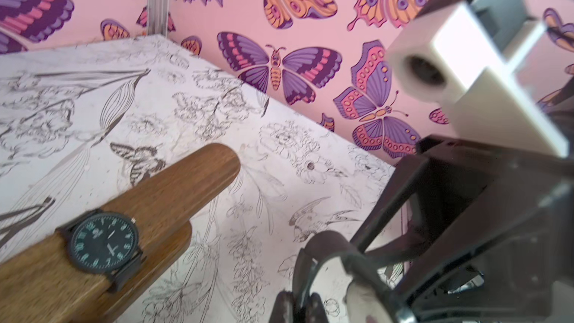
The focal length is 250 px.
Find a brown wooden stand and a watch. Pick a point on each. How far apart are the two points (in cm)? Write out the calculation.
Brown wooden stand: pixel (101, 312), depth ≈ 20.5 cm
Watch: pixel (101, 236), depth ≈ 17.8 cm
Gap across the image ≈ 6.9 cm
Depth gap = 20.5 − 17.8 = 2.7 cm
Total distance = √(gap across the image² + depth gap²) = √(6.9² + 2.7²) = 7.4 cm
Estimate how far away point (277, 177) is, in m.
0.433
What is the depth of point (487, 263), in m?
0.120
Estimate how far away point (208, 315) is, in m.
0.250
